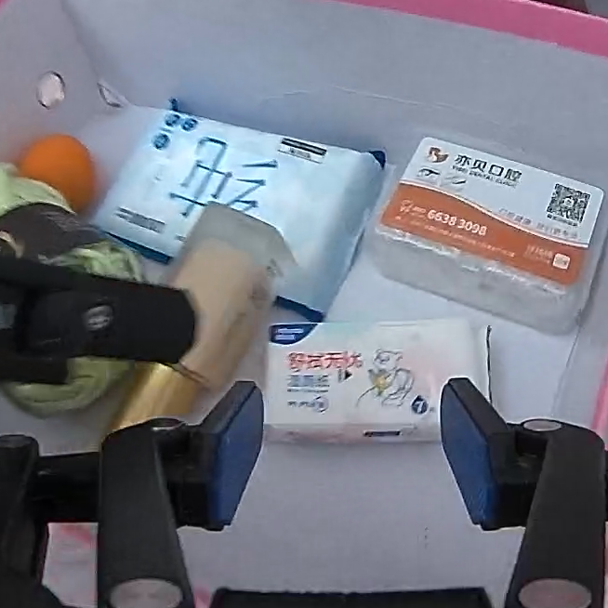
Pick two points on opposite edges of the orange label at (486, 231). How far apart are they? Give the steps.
Physical size: about 7.8 cm
Opposite edges: (390, 200), (583, 264)
Size in the image = sqrt((583 - 390)^2 + (264 - 200)^2) = 203 px
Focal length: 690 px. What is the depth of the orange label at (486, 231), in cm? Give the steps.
Depth = focal length * physical size / size in the image = 690 * 7.8 / 203 = 26.5 cm
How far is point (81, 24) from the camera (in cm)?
31.8
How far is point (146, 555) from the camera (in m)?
0.062
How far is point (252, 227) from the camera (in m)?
0.258
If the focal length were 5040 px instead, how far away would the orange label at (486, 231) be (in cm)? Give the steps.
Depth = focal length * physical size / size in the image = 5040 * 7.8 / 203 = 193.7 cm
